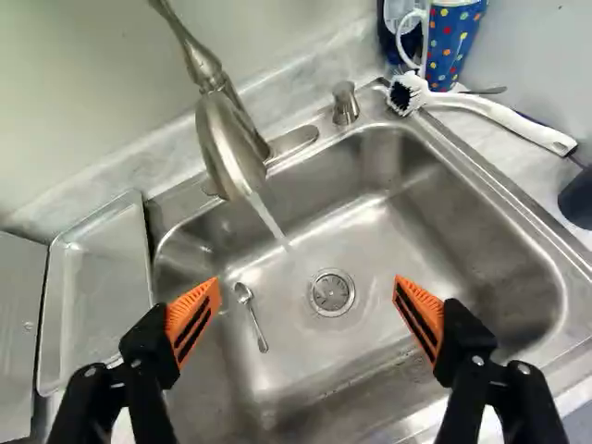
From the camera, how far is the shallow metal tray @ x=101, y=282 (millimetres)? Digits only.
417
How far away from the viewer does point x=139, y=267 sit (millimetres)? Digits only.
400
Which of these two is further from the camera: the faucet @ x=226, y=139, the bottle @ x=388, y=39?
bottle
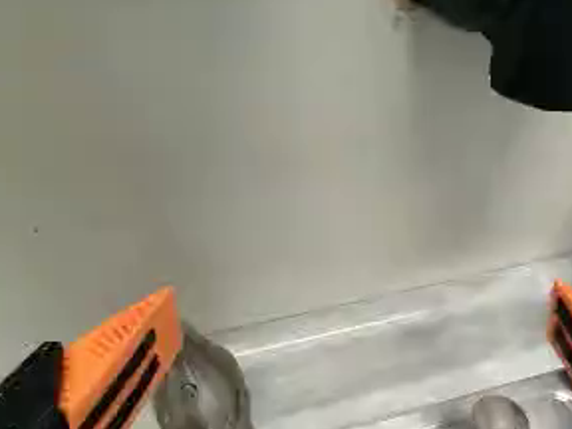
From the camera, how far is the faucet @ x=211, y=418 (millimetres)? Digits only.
257
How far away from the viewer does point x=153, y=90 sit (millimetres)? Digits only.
265
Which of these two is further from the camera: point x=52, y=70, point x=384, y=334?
point x=384, y=334
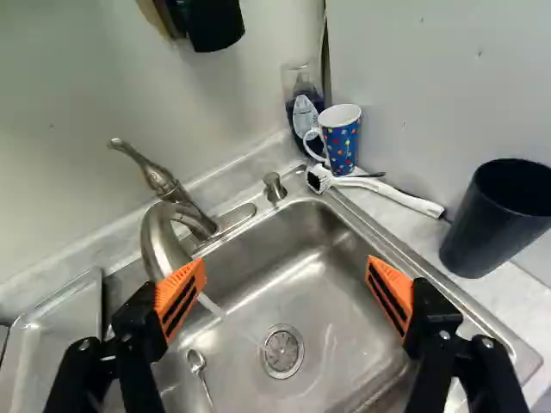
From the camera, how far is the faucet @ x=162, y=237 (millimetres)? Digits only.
242
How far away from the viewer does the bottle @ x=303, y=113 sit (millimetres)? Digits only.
462
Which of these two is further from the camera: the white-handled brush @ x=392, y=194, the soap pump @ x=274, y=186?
soap pump
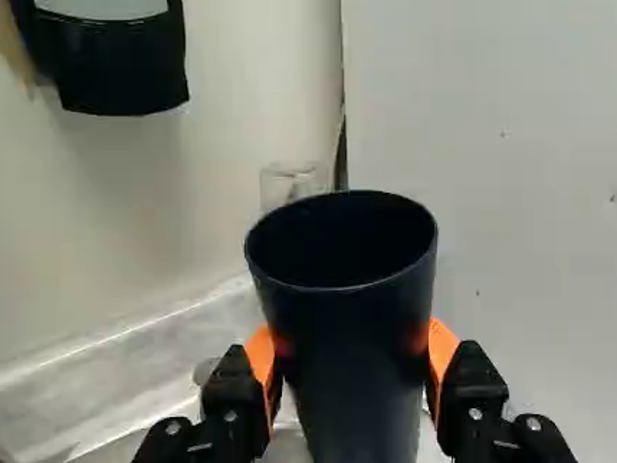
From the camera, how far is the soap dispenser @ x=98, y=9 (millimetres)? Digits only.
253
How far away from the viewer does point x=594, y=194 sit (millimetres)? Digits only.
202
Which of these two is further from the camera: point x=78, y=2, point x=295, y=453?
point x=295, y=453
